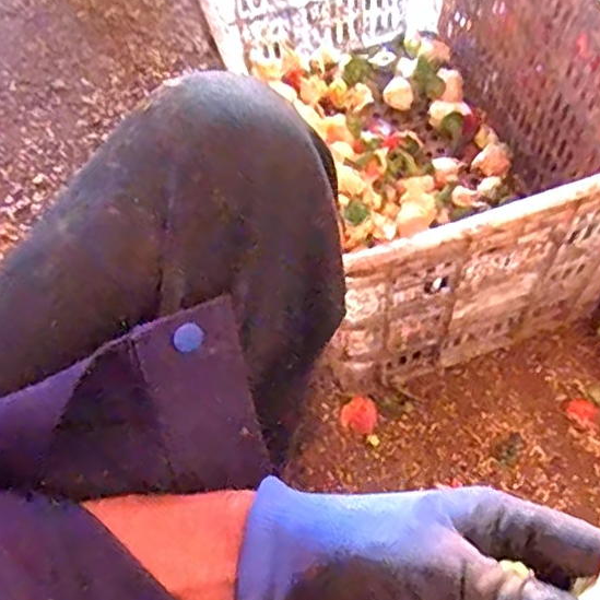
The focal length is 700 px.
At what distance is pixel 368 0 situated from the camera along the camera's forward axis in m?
0.967

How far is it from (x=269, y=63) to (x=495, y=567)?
0.849 m

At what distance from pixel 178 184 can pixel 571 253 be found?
0.451m

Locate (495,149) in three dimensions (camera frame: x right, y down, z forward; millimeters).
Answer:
(250, -189, 879)

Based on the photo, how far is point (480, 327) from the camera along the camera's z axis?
743 mm

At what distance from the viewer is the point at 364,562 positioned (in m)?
0.274

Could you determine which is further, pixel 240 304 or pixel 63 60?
pixel 63 60

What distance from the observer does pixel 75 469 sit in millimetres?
321

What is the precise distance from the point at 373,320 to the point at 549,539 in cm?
36.2

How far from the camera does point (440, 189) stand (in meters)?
0.859

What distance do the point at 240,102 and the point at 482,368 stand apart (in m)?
0.532

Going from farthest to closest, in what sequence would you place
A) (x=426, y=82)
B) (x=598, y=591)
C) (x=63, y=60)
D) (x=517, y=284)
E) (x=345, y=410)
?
(x=63, y=60) → (x=426, y=82) → (x=345, y=410) → (x=517, y=284) → (x=598, y=591)

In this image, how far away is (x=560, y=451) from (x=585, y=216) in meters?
0.280

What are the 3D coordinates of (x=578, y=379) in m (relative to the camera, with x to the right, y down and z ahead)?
(0.327, 0.093, 0.777)

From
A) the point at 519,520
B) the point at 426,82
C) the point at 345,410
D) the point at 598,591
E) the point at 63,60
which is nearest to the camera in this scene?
the point at 598,591

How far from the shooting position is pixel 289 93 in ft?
3.144

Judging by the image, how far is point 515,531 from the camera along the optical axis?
0.282 metres

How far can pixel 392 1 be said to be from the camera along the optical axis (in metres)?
0.978

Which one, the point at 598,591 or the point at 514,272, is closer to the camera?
the point at 598,591

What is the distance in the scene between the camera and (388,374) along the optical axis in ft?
2.495

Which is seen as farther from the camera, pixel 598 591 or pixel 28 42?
pixel 28 42

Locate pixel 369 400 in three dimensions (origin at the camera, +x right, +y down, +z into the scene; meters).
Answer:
(0.080, 0.114, 0.768)

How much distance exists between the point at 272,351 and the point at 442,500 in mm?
120
